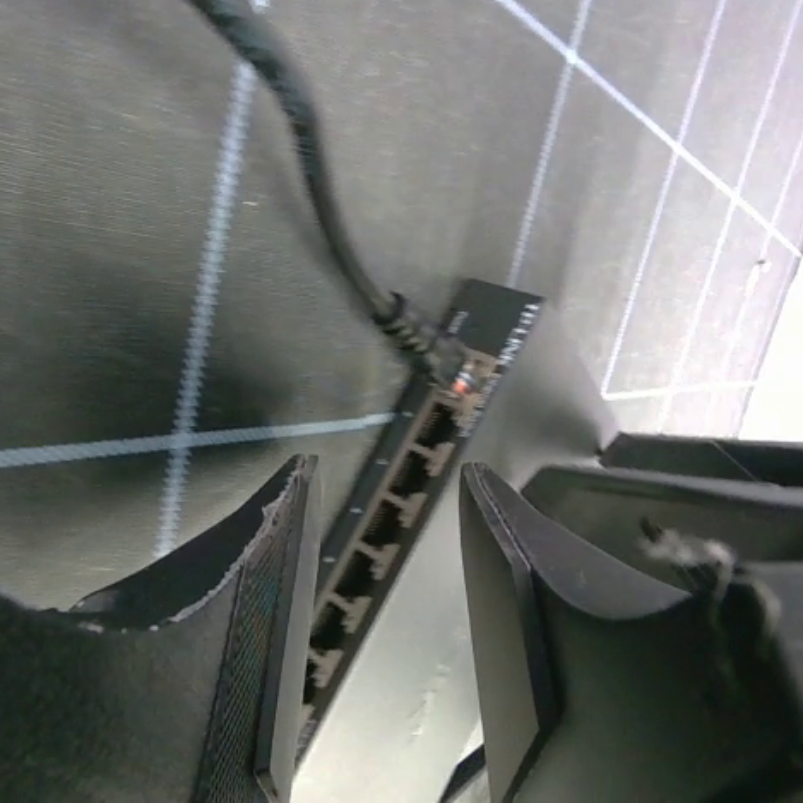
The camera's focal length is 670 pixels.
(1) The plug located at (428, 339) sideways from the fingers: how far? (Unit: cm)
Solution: Right by 1.0 cm
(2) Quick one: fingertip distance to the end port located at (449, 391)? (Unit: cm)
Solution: 3.4 cm
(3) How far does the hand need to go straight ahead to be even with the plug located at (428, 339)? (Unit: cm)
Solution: 3.2 cm
